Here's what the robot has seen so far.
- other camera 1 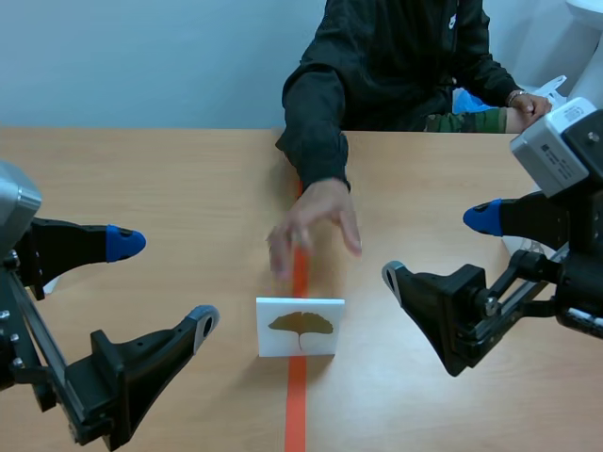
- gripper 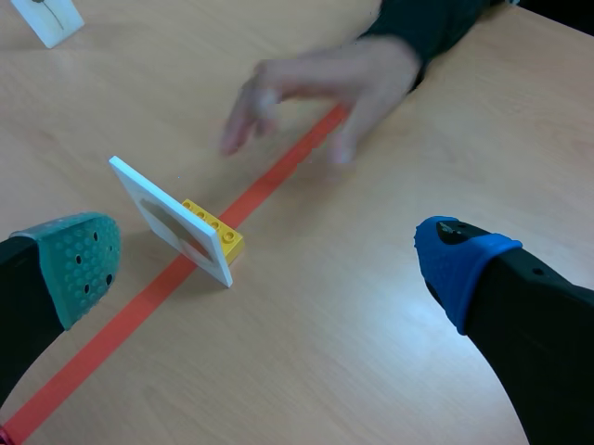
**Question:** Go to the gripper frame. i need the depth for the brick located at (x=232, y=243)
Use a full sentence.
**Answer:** The distance between the lens and the brick located at (x=232, y=243) is 301 millimeters.

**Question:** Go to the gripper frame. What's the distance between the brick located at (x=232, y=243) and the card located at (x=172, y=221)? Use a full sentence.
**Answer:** The brick located at (x=232, y=243) and the card located at (x=172, y=221) sit about 61 millimeters from each other.

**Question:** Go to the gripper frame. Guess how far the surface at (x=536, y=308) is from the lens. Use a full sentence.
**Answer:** The surface at (x=536, y=308) has a depth from the camera of 69 millimeters.

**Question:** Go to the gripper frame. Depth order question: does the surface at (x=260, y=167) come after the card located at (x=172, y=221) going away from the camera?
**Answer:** yes

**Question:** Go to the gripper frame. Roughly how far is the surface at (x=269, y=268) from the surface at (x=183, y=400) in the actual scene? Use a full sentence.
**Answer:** From the surface at (x=269, y=268) to the surface at (x=183, y=400) it is 120 millimeters.

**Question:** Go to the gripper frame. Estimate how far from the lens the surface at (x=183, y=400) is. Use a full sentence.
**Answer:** The surface at (x=183, y=400) appears at a camera distance of 267 millimeters.

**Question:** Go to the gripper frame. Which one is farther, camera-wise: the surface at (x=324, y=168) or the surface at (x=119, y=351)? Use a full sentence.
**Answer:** From the camera's viewpoint, the farther of the surface at (x=324, y=168) and the surface at (x=119, y=351) is the surface at (x=324, y=168).

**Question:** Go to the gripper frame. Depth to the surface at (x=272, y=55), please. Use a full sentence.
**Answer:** Relative to the camera, the surface at (x=272, y=55) sits at a depth of 432 millimeters.

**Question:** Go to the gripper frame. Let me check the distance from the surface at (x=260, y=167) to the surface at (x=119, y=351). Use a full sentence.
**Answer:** A straight line from the surface at (x=260, y=167) to the surface at (x=119, y=351) would be 202 millimeters long.

